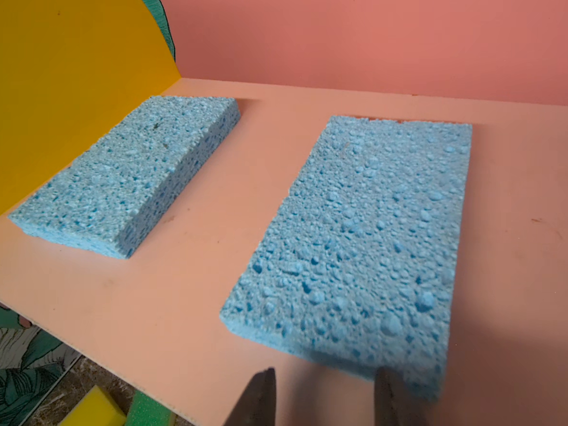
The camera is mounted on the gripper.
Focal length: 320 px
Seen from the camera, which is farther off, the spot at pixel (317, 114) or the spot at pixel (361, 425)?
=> The spot at pixel (317, 114)
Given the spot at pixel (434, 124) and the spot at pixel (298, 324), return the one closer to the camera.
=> The spot at pixel (298, 324)
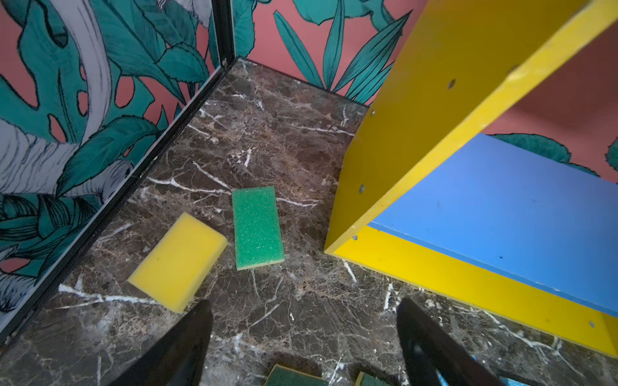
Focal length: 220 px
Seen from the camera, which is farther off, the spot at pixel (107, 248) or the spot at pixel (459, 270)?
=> The spot at pixel (459, 270)
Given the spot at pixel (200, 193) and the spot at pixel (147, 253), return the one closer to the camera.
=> The spot at pixel (147, 253)
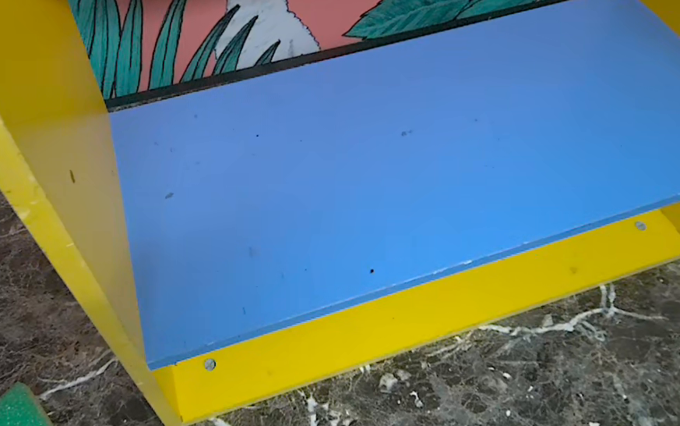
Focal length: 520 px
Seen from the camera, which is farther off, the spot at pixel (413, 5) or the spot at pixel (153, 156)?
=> The spot at pixel (413, 5)
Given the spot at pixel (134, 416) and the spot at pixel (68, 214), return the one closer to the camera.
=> The spot at pixel (68, 214)
